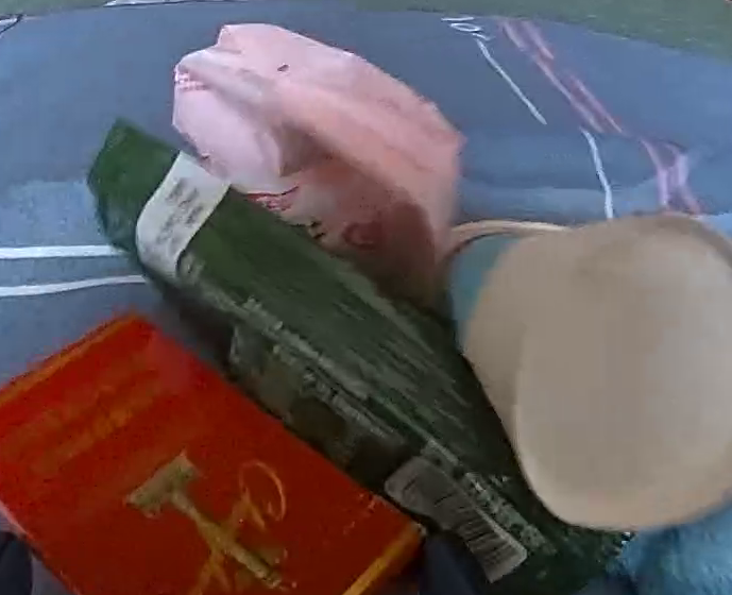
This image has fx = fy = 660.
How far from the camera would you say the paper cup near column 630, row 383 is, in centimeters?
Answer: 9.7 centimeters
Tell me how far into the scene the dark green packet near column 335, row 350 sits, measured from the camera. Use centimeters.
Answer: 12.0 centimeters
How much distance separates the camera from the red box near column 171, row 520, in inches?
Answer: 4.1 inches
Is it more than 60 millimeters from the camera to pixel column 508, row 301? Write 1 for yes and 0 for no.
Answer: 1
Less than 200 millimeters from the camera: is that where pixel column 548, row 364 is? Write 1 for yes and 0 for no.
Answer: 1
